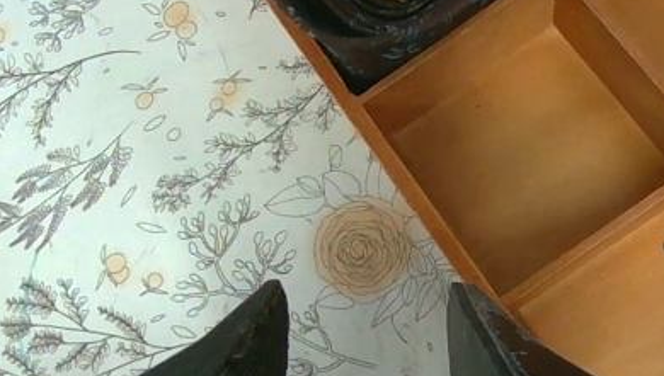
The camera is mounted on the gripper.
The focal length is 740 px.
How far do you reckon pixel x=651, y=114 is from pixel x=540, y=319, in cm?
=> Best guess: 8.3 cm.
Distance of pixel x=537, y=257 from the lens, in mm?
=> Maybe 270 mm.
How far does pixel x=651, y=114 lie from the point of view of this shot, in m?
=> Estimated at 0.252 m.
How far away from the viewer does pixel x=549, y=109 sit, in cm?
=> Roughly 28.3 cm from the viewpoint.
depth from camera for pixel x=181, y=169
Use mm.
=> Approximately 322 mm.
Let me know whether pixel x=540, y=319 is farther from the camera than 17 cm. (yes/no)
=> yes
